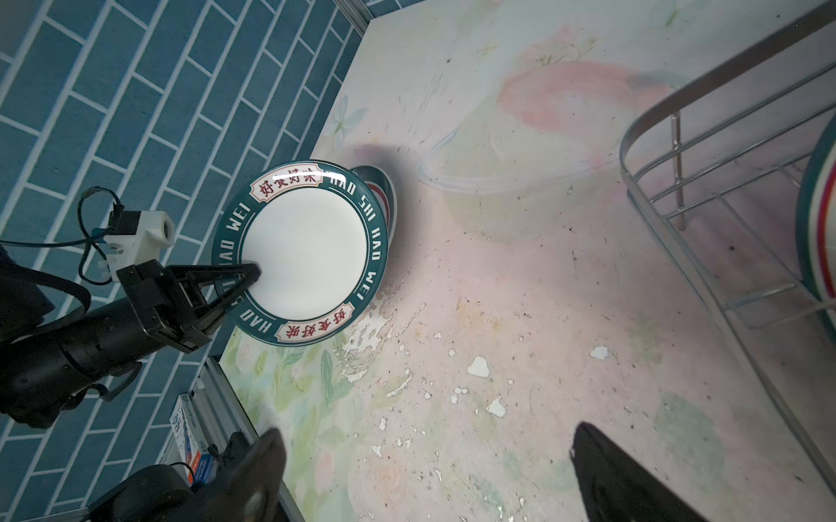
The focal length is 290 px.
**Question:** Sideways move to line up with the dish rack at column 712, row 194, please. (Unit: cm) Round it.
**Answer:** That's 21 centimeters right.

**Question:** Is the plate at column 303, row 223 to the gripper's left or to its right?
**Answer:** The answer is left.

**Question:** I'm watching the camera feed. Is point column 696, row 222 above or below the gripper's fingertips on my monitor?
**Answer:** Point column 696, row 222 appears above the gripper's fingertips in the picture.

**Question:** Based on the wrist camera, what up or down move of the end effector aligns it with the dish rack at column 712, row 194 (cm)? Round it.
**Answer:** Target offset 4 centimeters up.

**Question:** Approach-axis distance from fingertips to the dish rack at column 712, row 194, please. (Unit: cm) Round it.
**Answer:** That'd be 15 centimeters.

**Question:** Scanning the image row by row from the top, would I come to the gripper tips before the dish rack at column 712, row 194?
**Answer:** No.

